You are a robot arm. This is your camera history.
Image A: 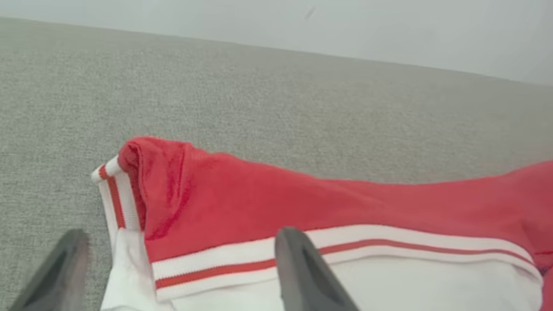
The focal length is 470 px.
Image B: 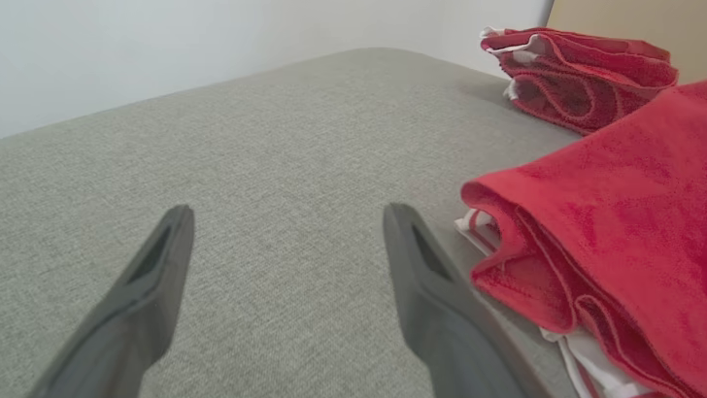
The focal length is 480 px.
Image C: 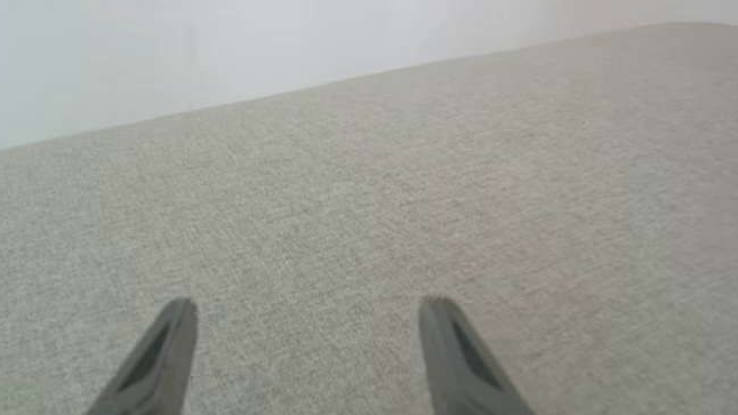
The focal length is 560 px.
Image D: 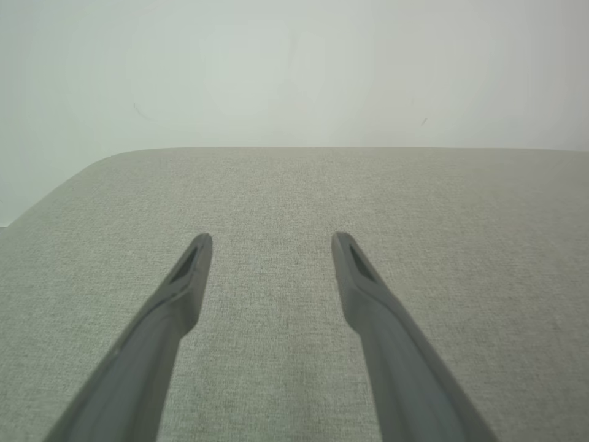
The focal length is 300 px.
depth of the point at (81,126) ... 24.5 inches
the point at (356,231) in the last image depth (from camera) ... 10.6 inches
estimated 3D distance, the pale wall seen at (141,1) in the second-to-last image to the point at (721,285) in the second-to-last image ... 17.5 inches
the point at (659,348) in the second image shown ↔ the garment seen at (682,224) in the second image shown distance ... 2.8 inches
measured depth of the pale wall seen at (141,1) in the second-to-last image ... 18.0 inches
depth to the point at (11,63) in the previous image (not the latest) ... 16.5 inches
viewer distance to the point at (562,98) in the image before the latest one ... 12.6 inches
